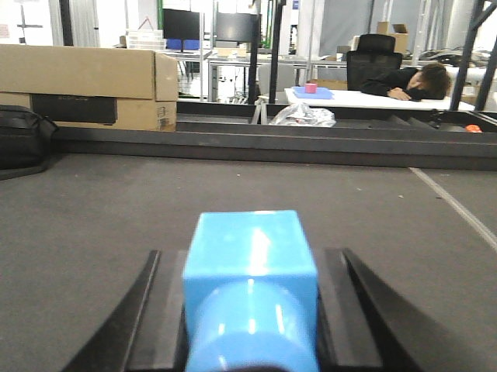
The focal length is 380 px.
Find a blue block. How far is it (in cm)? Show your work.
Pixel: (251, 273)
Endpoints: (184, 292), (317, 291)
Span in the image = sqrt((317 - 184)^2 + (292 - 291)^2) = 133 px
True span ≈ 3.0 cm
Depth = focal length * true span / span in the image = 380 * 3.0 / 133 = 8.6 cm
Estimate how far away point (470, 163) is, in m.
1.061
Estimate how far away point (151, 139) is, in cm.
104.9
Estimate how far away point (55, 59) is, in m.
1.011
